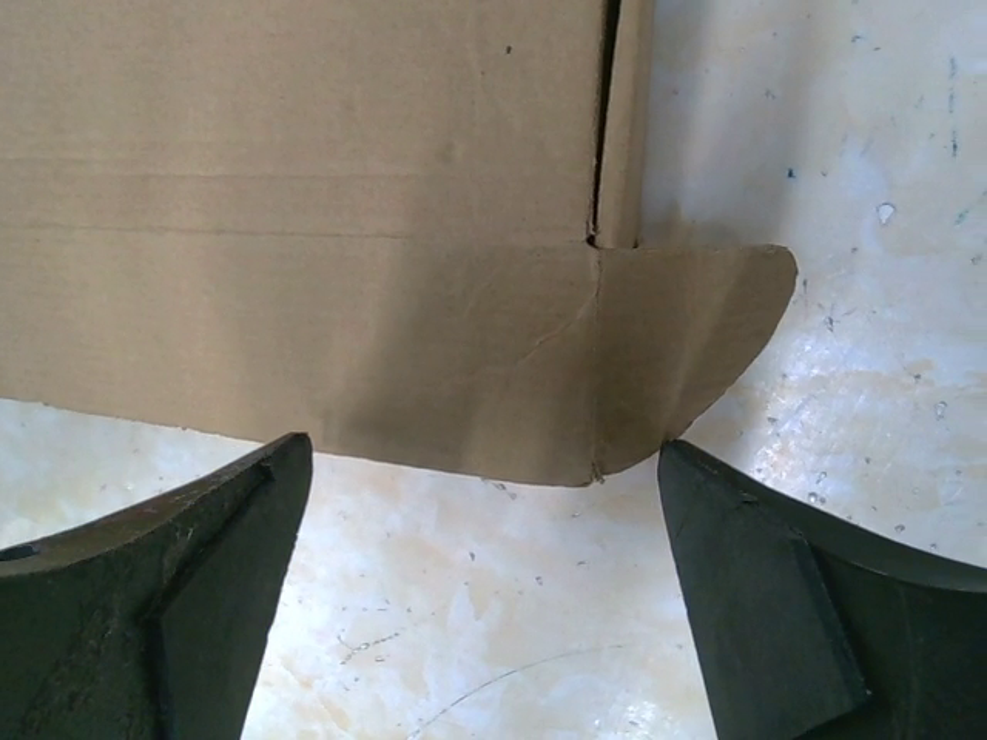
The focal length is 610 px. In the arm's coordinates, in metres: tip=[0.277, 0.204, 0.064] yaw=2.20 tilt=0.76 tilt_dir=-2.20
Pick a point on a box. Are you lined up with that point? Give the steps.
Box: at (309, 232)
Where the gripper would land if it went straight down: (487, 448)
Error right in the image ≈ -0.048 m
Error up in the image ≈ 0.055 m
Image right, in the arm's axes = (cos(yaw), sin(yaw)) = (cos(2.20), sin(2.20)) = (-0.589, 0.808)
Image up, in the arm's axes = (-sin(yaw), cos(yaw)) = (-0.808, -0.589)
Move = error right × image right + error up × image up = -0.048 × (-0.589, 0.808) + 0.055 × (-0.808, -0.589) = (-0.016, -0.071) m
Target = tip + move = (0.277, 0.204) + (-0.016, -0.071) = (0.261, 0.133) m
Distance to move = √((-0.016)² + (-0.071)²) = 0.073 m
Lined up (within 0.02 m)? 0.073 ≥ 0.02, so no
